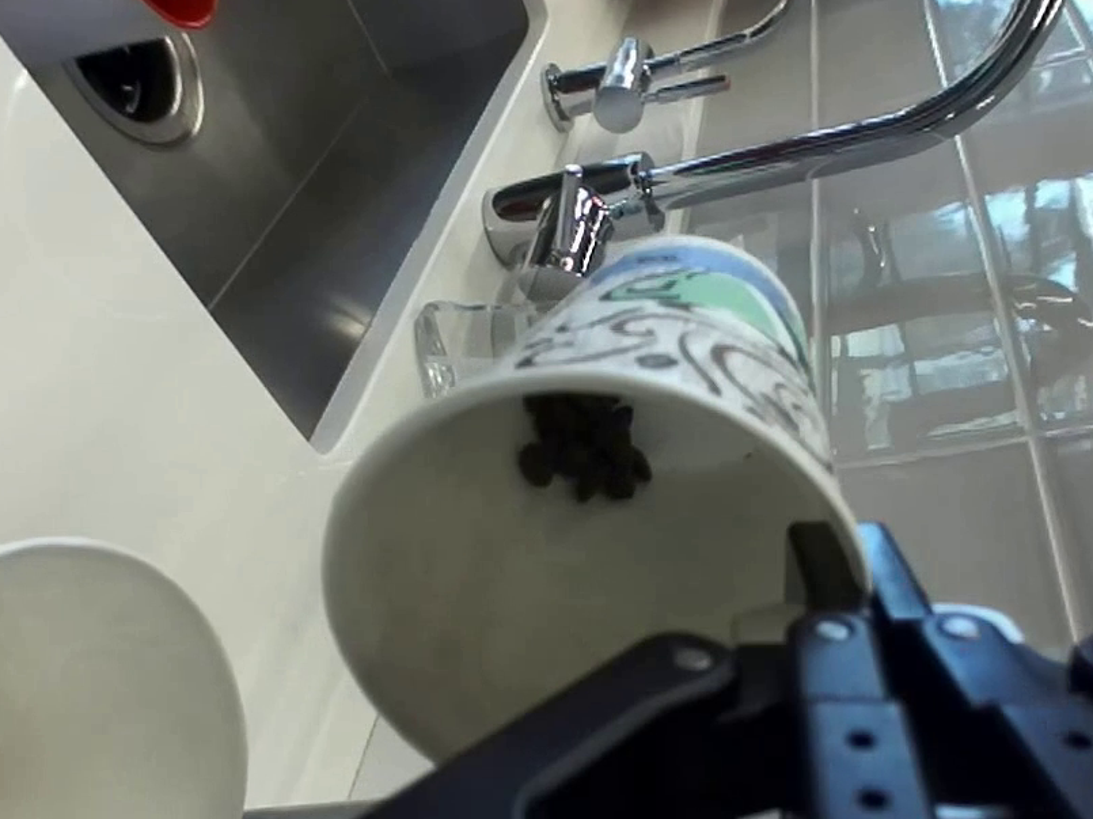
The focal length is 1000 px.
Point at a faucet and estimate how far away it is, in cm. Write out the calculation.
Location: (604, 91)
Endpoints: (547, 113), (772, 29)
Apparent size = sqrt((772 - 547)**2 + (113 - 29)**2) = 240 px
Real size ~ 19.5 cm
Depth = focal length * real size / apparent size = 1000 * 19.5 / 240 = 81.2 cm
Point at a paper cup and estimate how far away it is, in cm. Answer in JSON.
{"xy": [19, 723], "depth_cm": 23.0}
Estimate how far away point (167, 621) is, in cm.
21.4
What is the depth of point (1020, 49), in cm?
56.0
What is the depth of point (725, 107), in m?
0.823
